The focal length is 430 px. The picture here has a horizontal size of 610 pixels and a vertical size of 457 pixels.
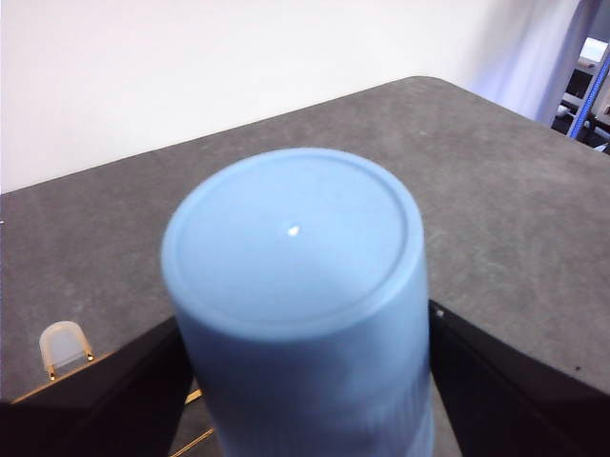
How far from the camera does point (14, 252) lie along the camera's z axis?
463 millimetres

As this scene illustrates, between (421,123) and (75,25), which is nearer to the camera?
(75,25)

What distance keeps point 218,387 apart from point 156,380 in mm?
19

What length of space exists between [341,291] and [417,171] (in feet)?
1.817

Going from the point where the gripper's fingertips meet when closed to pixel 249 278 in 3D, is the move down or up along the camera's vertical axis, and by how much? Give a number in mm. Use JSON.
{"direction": "up", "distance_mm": 17}

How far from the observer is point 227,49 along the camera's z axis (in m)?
0.593

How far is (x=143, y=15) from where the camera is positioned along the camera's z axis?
50.8 cm

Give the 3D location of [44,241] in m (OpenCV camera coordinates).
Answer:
(-0.293, 0.013, 0.477)

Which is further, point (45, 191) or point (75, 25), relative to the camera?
point (45, 191)

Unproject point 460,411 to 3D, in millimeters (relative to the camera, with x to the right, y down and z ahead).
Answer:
(36, 45, 106)

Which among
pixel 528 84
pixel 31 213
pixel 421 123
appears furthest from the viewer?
pixel 528 84

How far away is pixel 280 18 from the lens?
0.612 m

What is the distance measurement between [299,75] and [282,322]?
2.179ft

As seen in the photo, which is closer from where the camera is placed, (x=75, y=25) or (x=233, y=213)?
(x=233, y=213)

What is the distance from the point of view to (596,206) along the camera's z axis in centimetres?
55.8

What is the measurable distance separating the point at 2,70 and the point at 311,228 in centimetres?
52.1

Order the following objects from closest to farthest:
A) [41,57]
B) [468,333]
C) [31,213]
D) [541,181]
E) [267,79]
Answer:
[468,333], [41,57], [31,213], [541,181], [267,79]

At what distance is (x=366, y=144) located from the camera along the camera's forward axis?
25.95 inches

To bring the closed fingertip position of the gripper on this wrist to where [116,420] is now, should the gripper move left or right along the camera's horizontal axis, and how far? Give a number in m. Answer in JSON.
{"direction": "left", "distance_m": 0.038}

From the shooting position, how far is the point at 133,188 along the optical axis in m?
0.553

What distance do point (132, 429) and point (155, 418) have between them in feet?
0.035

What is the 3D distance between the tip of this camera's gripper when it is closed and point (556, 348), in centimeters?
35.1

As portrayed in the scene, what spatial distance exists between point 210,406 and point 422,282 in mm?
57

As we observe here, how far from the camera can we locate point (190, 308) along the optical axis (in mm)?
81

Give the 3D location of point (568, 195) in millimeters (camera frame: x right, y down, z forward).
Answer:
(339, -44, 575)

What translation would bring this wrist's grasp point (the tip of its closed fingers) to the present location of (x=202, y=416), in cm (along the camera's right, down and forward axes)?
(-8.4, 11.8, 20.3)

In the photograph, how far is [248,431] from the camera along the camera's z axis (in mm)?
94
